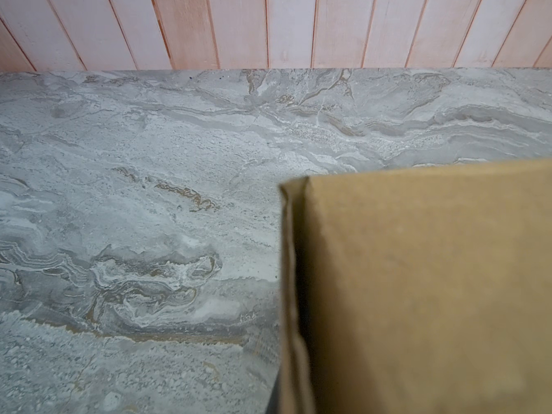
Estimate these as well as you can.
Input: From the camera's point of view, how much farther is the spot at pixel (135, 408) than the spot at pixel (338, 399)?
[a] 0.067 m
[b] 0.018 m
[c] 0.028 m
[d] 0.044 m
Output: d
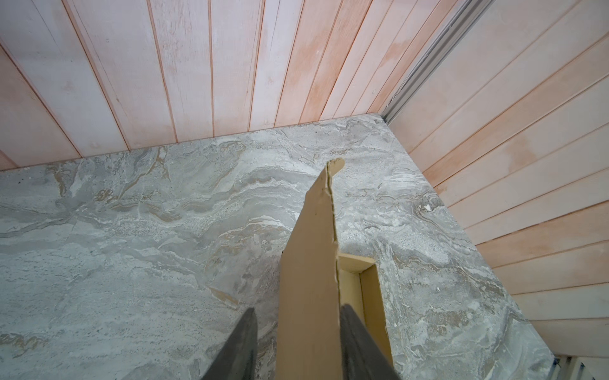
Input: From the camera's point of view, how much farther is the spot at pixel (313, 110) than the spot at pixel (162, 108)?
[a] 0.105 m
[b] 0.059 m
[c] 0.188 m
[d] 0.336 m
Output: c
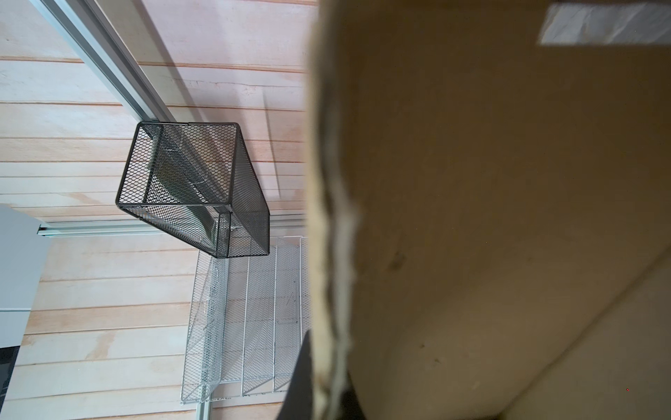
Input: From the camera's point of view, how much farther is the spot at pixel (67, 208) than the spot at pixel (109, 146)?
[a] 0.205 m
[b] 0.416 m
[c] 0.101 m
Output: a
